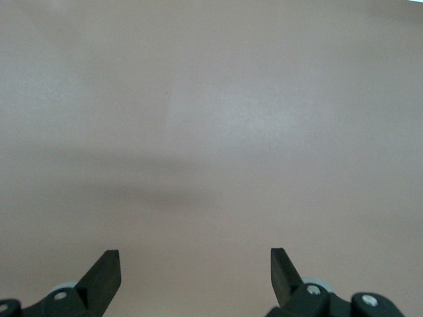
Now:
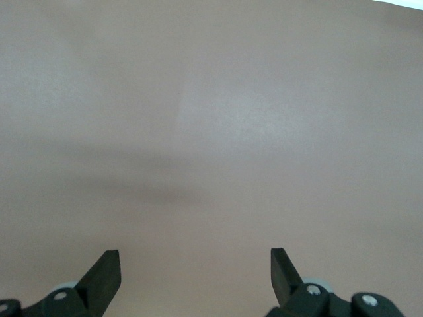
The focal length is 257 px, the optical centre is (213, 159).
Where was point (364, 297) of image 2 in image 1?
on the gripper
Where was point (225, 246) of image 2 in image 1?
[220, 242]
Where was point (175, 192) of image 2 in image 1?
[168, 190]
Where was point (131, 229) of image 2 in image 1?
[126, 229]
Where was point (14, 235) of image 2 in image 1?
[11, 239]
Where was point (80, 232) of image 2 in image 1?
[75, 234]
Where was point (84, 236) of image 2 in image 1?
[80, 238]
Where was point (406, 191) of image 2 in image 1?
[397, 181]
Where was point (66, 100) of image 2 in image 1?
[56, 103]
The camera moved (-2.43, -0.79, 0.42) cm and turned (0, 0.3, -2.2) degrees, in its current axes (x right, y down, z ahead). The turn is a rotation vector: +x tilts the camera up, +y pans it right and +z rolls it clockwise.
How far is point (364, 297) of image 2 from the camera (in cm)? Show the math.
Match in image 1: it moves with the camera, so can't triangulate
Depth by eye ≈ 9.8 cm
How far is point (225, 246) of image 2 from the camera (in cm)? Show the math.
Match in image 1: (220, 242)
Lens distortion: small
With the camera's turn undone = (220, 242) rotated by (0, -0.3, 2.2) degrees = (215, 242)
Shift in x = 215 - 225 = -10 px
Pixels from centre = 215 - 213 = 2 px
Depth = (focal length · move right - pixels from centre · move ahead) / shift = (257 · (-2.43) - 2 · 0.42) / (-10) = (-624.51 - 0.84) / (-10) = -625.35 / (-10) = 62.5 cm
